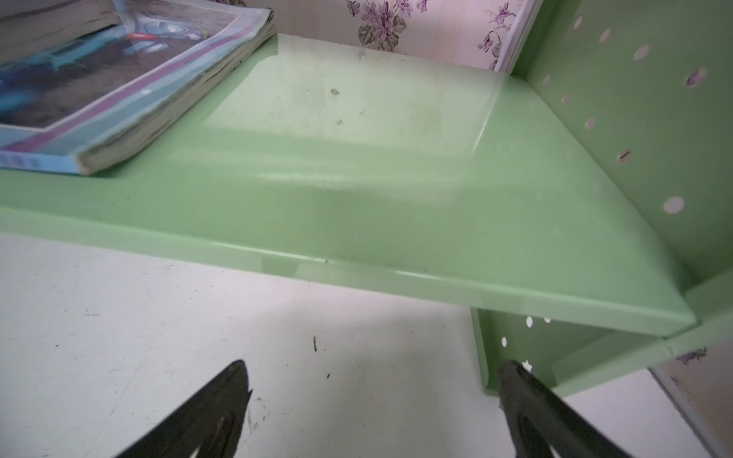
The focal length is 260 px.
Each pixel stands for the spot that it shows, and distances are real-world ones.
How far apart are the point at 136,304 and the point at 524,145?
0.260m

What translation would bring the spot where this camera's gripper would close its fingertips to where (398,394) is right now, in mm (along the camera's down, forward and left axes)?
(48, 68, -18)

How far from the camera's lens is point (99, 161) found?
7.3 centimetres

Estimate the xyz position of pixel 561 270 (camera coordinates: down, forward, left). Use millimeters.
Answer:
(12, 77, -57)

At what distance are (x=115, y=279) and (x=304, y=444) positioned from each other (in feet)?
0.575

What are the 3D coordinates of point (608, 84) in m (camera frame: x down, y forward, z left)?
(-0.065, 0.126, -0.116)

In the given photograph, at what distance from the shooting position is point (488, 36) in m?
0.390

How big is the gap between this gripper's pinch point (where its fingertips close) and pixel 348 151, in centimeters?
8.0

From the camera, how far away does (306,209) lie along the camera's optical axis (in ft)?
0.259

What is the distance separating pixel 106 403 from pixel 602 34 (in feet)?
1.072

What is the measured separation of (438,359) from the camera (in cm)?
17.9

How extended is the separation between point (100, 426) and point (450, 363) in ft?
0.666

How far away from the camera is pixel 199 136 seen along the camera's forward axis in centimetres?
9.5

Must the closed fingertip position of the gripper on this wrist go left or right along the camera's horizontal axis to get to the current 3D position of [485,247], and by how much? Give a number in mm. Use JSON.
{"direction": "right", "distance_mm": 36}

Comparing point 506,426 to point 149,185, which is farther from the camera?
point 506,426

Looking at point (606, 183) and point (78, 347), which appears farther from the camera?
point (78, 347)

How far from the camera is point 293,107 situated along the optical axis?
0.122 meters

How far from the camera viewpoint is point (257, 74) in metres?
0.141

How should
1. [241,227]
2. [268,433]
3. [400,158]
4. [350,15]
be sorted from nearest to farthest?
[241,227] → [400,158] → [268,433] → [350,15]

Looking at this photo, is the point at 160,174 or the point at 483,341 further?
the point at 483,341

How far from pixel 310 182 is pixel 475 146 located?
79 mm

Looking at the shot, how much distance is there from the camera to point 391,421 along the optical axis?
0.501ft

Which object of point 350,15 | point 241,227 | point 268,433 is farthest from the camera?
point 350,15

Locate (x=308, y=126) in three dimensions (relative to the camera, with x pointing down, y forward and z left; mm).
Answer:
(-41, 112, 27)

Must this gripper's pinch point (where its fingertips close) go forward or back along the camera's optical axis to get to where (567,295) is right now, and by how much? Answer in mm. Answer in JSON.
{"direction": "back", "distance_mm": 23}

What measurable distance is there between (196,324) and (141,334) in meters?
0.032

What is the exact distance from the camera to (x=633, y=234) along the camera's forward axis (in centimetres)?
9.1
